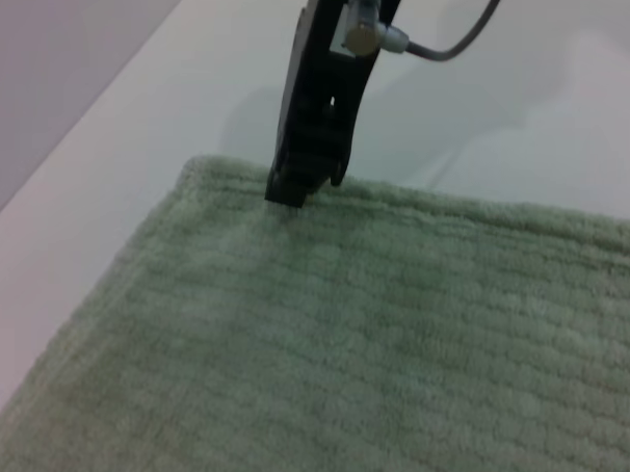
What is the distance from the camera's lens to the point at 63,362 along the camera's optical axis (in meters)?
0.30

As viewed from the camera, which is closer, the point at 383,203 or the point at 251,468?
the point at 251,468

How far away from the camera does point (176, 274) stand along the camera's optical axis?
0.31m

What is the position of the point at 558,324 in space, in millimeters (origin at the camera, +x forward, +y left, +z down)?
(231, -88, 32)

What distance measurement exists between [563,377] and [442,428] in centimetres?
4.5

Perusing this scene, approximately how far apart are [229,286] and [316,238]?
46 mm

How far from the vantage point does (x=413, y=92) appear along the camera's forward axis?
1.117 ft

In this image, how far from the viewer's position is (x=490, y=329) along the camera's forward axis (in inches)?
9.39

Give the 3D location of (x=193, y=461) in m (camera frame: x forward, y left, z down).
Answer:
(0.243, 0.046, 0.086)

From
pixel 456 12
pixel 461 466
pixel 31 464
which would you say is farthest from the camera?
pixel 456 12

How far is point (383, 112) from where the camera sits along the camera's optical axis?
0.34m

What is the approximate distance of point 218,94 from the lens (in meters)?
0.40

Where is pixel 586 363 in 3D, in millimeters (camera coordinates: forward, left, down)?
(220, -93, 44)

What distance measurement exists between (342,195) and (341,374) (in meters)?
0.09

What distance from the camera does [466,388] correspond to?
0.23 meters

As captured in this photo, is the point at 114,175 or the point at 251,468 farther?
the point at 114,175

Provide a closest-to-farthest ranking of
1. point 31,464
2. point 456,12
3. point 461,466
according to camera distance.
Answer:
point 461,466 → point 31,464 → point 456,12

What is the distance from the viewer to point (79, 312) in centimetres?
31.9

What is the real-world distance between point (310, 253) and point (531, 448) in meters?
0.12

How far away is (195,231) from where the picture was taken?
1.064 feet

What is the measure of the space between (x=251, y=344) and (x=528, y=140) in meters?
0.15

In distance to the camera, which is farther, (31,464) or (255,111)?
(255,111)

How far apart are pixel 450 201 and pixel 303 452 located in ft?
0.41
